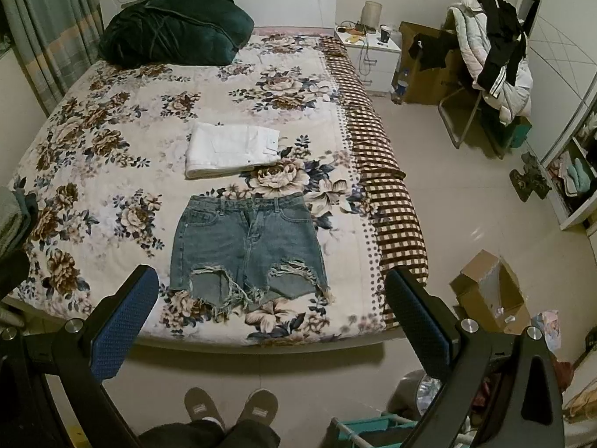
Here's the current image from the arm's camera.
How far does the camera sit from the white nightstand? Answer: 189.3 cm.
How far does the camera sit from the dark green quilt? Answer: 137.6 cm.
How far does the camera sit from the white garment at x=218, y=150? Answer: 99.3 cm.
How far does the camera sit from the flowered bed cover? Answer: 99.5 cm.
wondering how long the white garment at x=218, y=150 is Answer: 34.4 cm.
